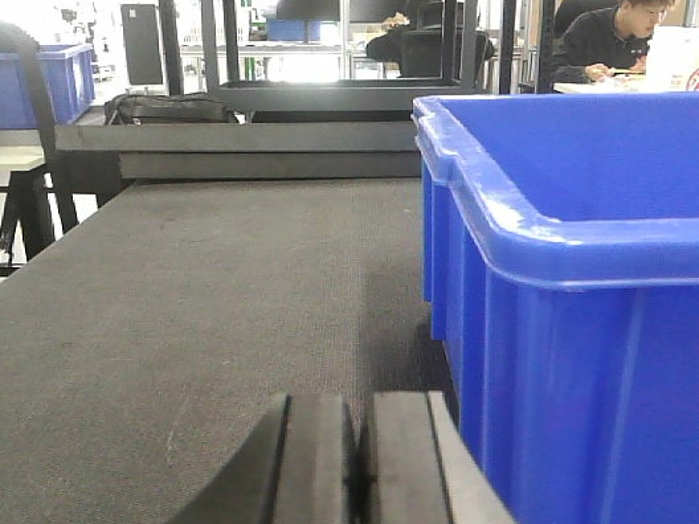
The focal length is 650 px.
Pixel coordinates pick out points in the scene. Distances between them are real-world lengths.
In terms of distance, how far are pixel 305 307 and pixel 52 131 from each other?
896 mm

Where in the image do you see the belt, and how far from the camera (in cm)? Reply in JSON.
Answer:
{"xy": [175, 316], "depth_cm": 54.9}

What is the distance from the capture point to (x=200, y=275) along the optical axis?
0.63m

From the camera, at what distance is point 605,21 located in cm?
275.2

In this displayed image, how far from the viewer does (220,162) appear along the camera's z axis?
952mm

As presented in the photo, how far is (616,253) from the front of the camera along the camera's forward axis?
0.18m

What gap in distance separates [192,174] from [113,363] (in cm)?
52.7

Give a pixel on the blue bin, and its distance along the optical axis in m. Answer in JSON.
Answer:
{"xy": [626, 305], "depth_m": 0.192}

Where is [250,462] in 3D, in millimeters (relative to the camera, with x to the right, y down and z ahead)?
(-13, 27, 88)

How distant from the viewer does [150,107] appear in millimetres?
1295

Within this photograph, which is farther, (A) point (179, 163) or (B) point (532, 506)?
(A) point (179, 163)

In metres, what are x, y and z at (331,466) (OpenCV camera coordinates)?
(-0.002, 0.027, 0.086)

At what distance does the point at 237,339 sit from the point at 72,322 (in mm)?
147

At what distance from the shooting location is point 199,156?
0.95m

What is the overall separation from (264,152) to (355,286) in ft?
1.35

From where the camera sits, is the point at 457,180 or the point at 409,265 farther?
the point at 409,265

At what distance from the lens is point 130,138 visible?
3.034 ft

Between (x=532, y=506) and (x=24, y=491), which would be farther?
(x=24, y=491)

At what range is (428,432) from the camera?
3.69 inches
